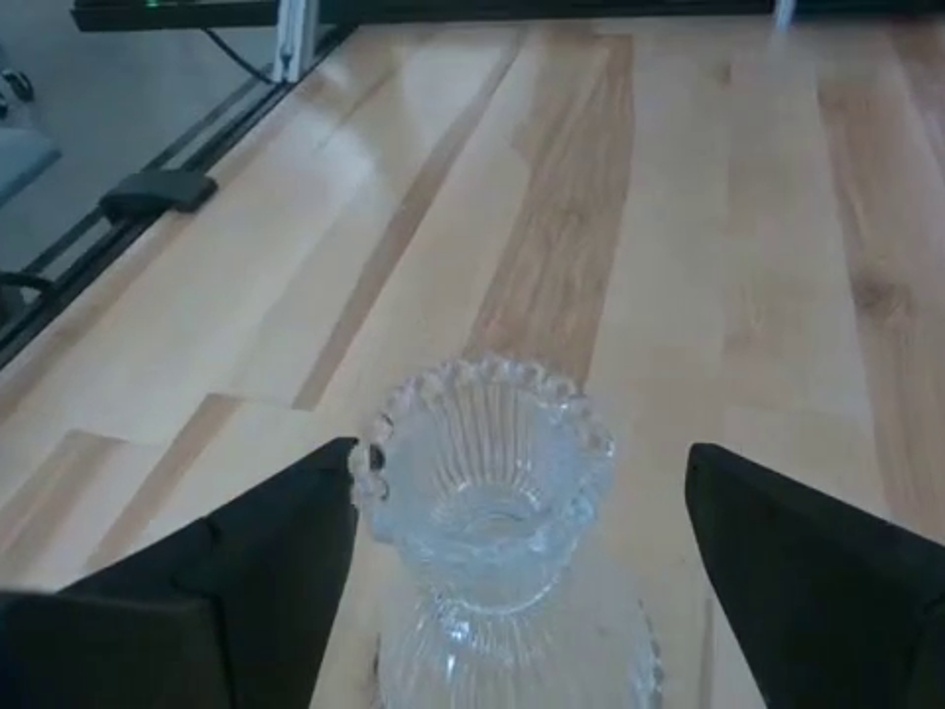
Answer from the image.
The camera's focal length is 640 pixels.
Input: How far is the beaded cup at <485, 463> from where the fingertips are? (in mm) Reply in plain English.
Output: The straight-line distance between the gripper tips and the beaded cup at <485, 463> is 7 mm.
